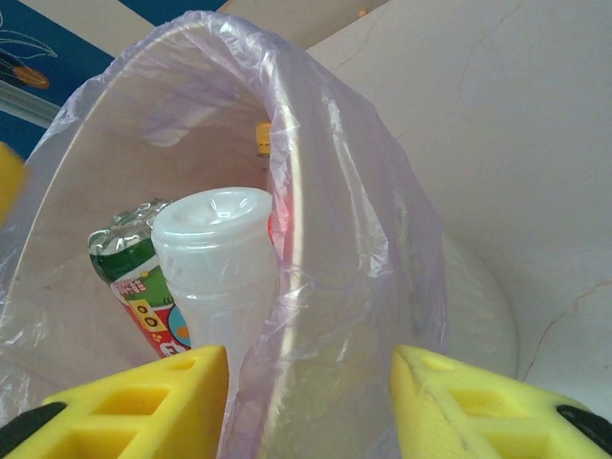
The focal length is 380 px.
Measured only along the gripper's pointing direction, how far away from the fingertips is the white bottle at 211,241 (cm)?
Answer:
5 cm
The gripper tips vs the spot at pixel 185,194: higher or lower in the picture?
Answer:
lower
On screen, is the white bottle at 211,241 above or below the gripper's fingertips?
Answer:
above
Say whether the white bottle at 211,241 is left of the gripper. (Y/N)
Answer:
Y
